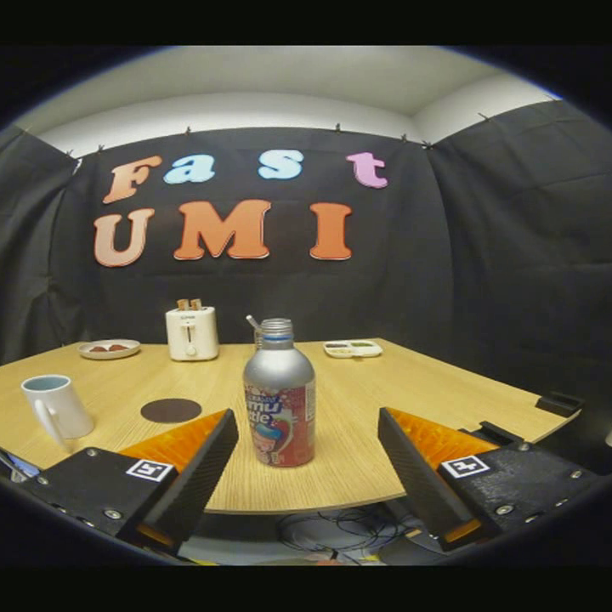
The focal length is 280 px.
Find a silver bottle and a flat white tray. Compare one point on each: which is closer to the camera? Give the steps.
Silver bottle: pixel (280, 397), depth ≈ 23.6 cm
Flat white tray: pixel (352, 348), depth ≈ 78.8 cm
Comparison: 23.6 < 78.8
Closer to the camera: silver bottle
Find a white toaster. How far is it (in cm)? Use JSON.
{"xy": [191, 333], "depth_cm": 69.3}
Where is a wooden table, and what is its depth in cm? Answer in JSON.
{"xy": [409, 400], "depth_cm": 42.4}
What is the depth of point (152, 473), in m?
0.07
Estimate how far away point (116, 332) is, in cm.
89.4
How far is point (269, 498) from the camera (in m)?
0.21
